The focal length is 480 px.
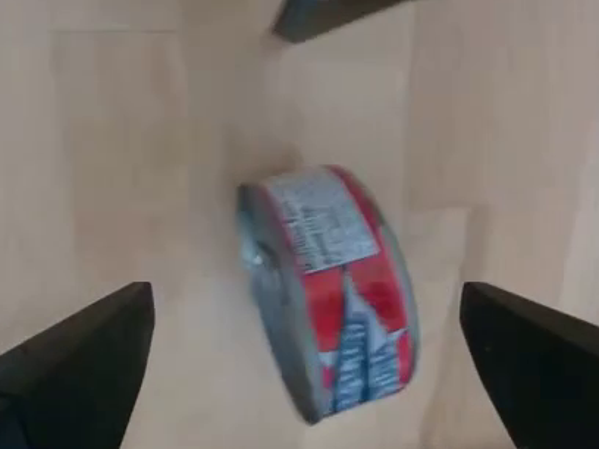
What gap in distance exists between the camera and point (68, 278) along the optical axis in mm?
184

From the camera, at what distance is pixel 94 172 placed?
0.579 ft

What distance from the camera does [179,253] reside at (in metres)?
0.195

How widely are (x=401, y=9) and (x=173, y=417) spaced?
0.204 meters

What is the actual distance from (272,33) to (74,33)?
0.073 m

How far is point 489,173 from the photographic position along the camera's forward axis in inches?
9.07

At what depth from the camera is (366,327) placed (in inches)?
5.15

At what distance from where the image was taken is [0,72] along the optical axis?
0.158 meters

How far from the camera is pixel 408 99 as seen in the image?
0.208 metres

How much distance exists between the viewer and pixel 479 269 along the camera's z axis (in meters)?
0.243

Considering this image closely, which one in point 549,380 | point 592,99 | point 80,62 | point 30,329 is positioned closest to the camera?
point 549,380

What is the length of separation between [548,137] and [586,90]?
0.028 meters

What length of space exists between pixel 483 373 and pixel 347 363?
0.043 m

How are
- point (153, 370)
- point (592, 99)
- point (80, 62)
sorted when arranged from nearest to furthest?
1. point (80, 62)
2. point (153, 370)
3. point (592, 99)

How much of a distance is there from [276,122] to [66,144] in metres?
0.081

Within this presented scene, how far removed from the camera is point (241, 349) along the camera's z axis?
216mm

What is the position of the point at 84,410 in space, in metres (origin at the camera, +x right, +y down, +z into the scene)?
(-0.032, 0.028, 0.069)

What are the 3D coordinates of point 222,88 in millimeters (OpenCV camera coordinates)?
(-30, -53, 183)

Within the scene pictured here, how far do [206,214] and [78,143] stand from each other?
0.185ft

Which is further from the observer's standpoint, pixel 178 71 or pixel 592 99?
pixel 592 99

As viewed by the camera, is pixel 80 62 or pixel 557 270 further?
pixel 557 270

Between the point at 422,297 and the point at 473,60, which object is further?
the point at 422,297

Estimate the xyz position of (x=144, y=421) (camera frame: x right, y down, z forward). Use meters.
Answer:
(-0.071, 0.090, 0.212)
